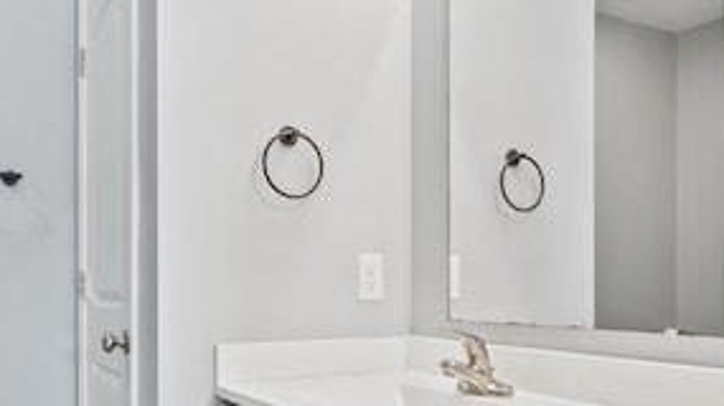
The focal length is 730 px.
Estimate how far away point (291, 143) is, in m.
1.82
